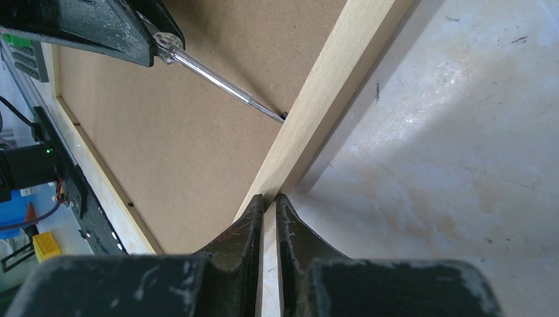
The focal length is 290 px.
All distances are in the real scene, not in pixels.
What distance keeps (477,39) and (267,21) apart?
0.082m

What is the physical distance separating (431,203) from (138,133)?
0.227 m

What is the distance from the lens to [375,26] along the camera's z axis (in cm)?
9.5

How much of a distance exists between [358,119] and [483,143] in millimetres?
45

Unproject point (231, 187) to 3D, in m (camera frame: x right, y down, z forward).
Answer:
(-0.030, 0.017, 0.177)

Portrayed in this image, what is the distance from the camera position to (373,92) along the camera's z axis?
111mm

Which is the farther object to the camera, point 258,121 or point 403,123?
point 258,121

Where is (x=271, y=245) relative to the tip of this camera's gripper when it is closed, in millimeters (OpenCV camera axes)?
(-1, 31, 23)

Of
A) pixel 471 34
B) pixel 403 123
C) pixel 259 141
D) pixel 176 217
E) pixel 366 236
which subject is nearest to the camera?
pixel 471 34

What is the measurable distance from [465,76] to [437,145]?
0.081 ft

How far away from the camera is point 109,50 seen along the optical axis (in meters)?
0.135

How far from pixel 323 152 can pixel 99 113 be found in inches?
10.38

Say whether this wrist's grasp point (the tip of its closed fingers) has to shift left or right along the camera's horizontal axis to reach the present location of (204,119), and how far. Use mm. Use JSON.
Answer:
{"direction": "left", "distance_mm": 43}

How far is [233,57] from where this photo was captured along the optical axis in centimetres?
14.8

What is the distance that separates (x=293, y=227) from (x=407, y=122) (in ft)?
0.191

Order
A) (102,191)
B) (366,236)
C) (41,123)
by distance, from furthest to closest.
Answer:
(41,123) → (102,191) → (366,236)

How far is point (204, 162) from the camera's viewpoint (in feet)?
0.618

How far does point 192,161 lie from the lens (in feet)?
0.650

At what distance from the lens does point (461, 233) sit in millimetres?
105

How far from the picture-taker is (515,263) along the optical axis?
9.6cm

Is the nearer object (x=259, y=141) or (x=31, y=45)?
(x=259, y=141)

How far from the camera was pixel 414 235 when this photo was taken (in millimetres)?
117

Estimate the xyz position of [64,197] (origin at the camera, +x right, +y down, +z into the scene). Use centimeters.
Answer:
(-35.8, 6.1, 47.0)

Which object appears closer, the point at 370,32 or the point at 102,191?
the point at 370,32

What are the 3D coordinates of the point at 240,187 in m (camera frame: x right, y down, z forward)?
(-0.023, 0.016, 0.171)

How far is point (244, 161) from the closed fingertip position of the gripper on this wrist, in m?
0.029

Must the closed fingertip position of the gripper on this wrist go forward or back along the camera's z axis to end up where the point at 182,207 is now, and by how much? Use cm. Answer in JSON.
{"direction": "forward", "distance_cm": 7.7}
